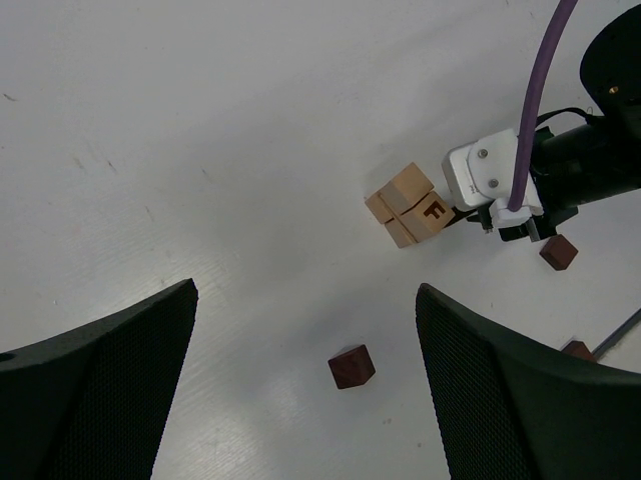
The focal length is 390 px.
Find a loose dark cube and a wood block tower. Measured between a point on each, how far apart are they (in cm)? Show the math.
Loose dark cube: at (351, 365), depth ~ 37.1 cm
Wood block tower: at (409, 205), depth ~ 34.2 cm
Gap in the image plane ~ 15.7 cm
Depth gap = 37.1 - 34.2 = 2.9 cm
Distance = sqrt(gap in the image plane**2 + depth gap**2) = sqrt(15.7**2 + 2.9**2) = 16.0 cm
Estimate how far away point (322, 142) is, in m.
0.414
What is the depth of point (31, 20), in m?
0.378
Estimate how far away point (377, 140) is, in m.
0.426
